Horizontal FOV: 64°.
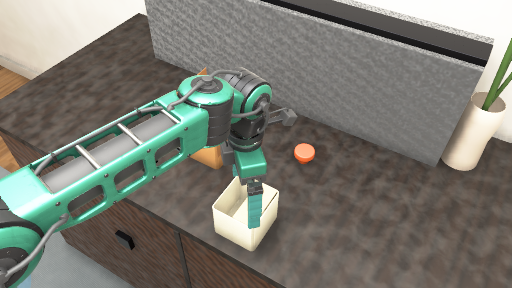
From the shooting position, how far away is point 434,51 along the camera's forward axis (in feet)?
3.380

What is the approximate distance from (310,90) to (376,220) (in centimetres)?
44.7

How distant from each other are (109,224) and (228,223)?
639 millimetres

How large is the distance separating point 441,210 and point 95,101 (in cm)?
114.7

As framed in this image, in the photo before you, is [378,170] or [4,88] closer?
[378,170]

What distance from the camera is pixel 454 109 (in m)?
1.079

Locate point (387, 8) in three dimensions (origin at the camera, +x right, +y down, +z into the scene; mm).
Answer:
(406, -419, 1272)

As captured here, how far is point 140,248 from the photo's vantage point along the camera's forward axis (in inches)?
56.27

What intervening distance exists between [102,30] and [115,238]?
1.147 m

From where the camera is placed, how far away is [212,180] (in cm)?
118.6

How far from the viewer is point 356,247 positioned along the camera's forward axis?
1.043 meters

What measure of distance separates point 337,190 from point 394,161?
21.9cm

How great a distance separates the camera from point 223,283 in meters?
1.223

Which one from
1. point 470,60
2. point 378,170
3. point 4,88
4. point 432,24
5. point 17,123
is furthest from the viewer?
point 4,88

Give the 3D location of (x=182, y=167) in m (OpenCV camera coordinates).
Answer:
(-0.217, 0.070, 1.219)

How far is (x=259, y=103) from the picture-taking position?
0.644m

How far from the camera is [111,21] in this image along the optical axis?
2035mm

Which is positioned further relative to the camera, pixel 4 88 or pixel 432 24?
pixel 4 88

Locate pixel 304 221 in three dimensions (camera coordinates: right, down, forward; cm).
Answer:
(12.9, 20.6, 109.4)

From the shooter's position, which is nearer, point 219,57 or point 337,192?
point 337,192

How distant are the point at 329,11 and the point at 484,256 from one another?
74.9cm

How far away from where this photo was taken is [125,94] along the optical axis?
1.447m

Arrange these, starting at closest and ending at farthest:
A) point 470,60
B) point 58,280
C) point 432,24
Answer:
point 470,60
point 432,24
point 58,280
